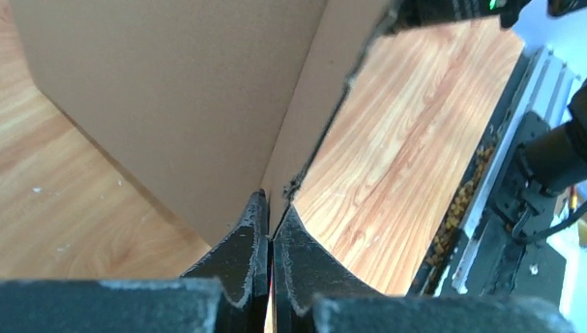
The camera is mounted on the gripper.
<question>What's the depth to the point at [401, 140]?
(A) 201 mm (B) 415 mm (C) 856 mm</question>
<answer>B</answer>
<question>Give me the depth of the point at [447, 94].
(A) 489 mm (B) 944 mm (C) 254 mm</question>
<answer>A</answer>
<question>Straight-line distance, the point at [401, 140] to the point at [384, 75]?
(A) 215 mm (B) 82 mm (C) 133 mm</question>
<answer>B</answer>
